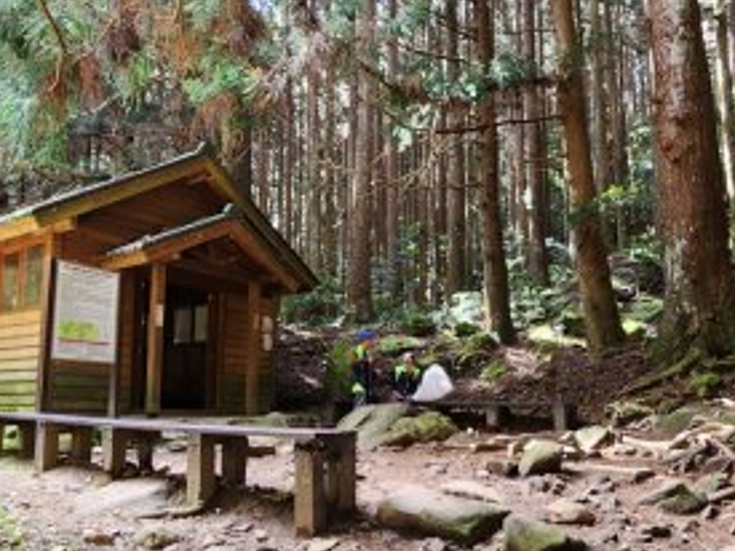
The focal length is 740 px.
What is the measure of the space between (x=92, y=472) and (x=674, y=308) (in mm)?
5912

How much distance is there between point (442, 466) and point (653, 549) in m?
2.76

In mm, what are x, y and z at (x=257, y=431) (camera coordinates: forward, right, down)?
(4379, -667, 943)

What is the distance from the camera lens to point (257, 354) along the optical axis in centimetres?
1157

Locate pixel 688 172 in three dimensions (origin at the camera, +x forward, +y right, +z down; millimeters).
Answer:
(7718, 3195, -1017)

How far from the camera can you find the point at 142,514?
180 inches

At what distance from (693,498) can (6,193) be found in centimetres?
1394

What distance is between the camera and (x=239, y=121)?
10292 mm

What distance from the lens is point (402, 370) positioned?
11.9 meters

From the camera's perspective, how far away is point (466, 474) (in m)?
6.18

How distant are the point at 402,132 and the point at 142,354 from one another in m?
5.39

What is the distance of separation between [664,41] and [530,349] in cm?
528

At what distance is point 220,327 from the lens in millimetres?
12378

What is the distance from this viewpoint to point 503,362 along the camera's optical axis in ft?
37.4

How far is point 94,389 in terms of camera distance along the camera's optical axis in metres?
10.2

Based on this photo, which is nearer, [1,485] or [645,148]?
[1,485]

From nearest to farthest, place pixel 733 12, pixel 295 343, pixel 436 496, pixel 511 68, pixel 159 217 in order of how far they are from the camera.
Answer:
1. pixel 436 496
2. pixel 511 68
3. pixel 159 217
4. pixel 295 343
5. pixel 733 12

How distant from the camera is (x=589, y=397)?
8621 millimetres

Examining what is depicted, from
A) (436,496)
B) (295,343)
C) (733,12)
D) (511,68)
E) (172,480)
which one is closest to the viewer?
(436,496)

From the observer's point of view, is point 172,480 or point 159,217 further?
point 159,217

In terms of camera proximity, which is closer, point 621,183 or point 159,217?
point 159,217

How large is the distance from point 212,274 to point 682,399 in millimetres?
6905

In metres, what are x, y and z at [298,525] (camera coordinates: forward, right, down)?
(4.06, -0.40, 1.40)
